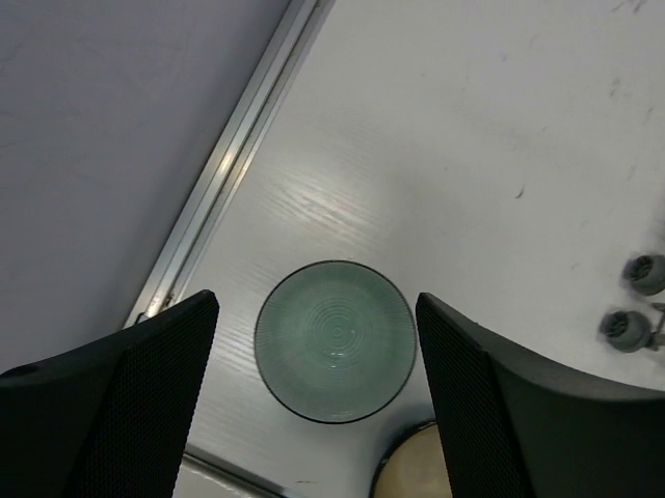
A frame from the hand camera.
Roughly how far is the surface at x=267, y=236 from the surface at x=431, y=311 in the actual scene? About 22.9cm.
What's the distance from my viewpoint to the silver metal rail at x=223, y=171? About 35.7cm.
